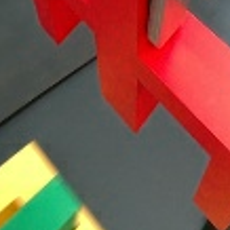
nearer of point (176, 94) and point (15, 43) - Point (176, 94)
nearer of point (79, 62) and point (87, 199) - Point (87, 199)
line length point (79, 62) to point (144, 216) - 23 centimeters
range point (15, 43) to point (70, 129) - 13 centimeters
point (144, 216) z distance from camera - 45 centimeters
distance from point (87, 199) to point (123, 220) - 5 centimeters
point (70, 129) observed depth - 50 centimeters
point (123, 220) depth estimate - 44 centimeters
